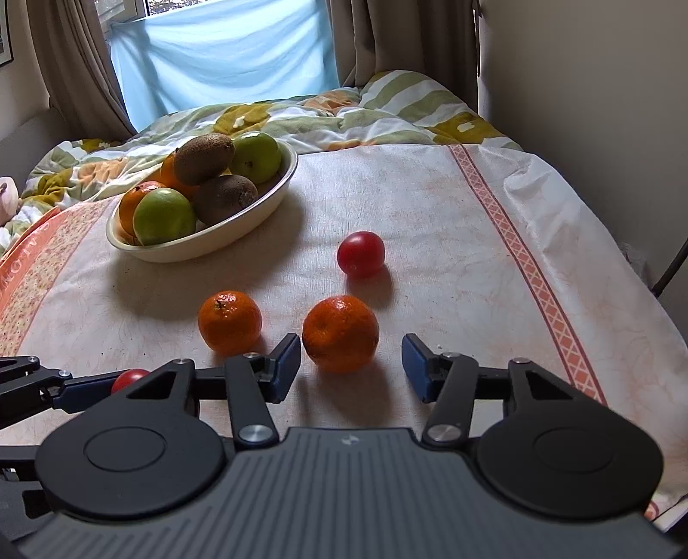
Which half of the photo, left or right, would you crop off to keep the part of the bowl near (209, 239)? Answer: right
Want the bowl near (209, 239) farther from the image centre? Push it from which side, right or left? Answer: right
